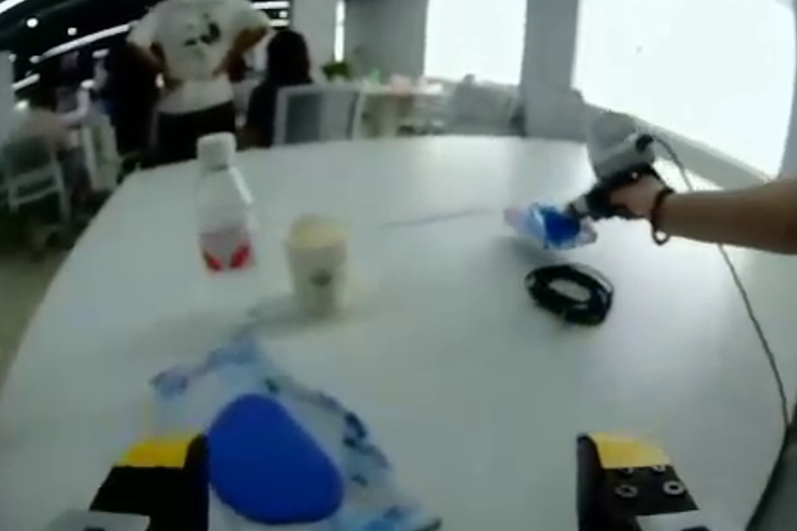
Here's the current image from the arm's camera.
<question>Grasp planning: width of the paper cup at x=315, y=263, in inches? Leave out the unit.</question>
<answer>2.0</answer>
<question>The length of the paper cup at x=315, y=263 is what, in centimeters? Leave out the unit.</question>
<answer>8.4</answer>
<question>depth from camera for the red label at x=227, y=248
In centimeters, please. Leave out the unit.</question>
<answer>28.2</answer>
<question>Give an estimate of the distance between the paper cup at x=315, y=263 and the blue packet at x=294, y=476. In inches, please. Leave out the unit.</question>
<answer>7.1</answer>
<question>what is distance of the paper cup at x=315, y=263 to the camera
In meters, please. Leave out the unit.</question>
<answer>0.317</answer>
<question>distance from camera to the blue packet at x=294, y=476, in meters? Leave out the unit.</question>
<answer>0.195</answer>
